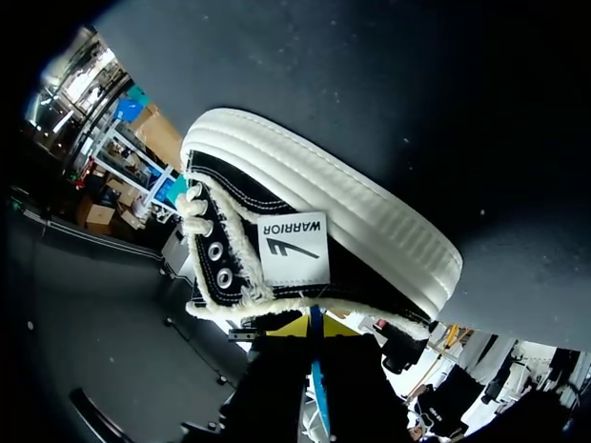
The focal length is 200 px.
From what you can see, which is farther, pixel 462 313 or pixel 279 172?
pixel 462 313

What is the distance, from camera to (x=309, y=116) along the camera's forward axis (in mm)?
83

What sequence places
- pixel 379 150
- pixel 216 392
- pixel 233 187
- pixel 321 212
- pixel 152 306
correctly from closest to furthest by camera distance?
1. pixel 379 150
2. pixel 321 212
3. pixel 233 187
4. pixel 216 392
5. pixel 152 306

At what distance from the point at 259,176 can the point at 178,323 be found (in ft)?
11.603

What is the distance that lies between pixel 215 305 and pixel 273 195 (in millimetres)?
67

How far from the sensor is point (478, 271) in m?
0.072

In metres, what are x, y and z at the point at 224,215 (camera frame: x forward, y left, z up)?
(0.115, 0.042, 0.004)

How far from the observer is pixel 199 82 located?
0.365 ft

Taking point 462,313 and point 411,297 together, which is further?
point 462,313

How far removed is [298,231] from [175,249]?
12.295ft

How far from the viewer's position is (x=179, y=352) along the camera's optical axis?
7.260ft

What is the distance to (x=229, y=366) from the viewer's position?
2.494m

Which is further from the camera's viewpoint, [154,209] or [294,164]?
[154,209]

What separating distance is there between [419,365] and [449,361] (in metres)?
0.531

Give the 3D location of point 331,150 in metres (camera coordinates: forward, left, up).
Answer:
(0.096, -0.017, 0.036)

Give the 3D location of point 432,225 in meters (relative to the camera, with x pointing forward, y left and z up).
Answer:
(0.082, -0.066, -0.001)

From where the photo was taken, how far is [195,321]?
273.5 centimetres

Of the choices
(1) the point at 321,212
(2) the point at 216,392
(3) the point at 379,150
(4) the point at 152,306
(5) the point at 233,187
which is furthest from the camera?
(4) the point at 152,306

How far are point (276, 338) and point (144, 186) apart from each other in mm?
2680

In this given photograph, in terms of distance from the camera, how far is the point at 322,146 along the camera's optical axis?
98mm

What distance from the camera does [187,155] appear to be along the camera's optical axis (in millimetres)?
140

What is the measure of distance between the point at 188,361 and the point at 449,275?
11.278 feet

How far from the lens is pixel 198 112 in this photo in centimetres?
17.8
